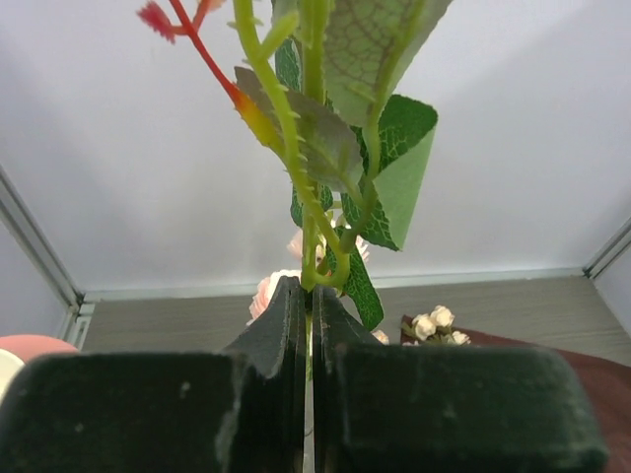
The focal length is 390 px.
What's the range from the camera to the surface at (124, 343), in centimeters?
Close to 71.7 centimeters.
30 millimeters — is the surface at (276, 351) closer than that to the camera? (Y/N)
N
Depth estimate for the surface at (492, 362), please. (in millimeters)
Roughly 34 millimeters.
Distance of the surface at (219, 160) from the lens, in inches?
24.0 inches.
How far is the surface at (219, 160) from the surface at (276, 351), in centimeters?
57.0 centimeters or so.
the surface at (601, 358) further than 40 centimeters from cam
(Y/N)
Y
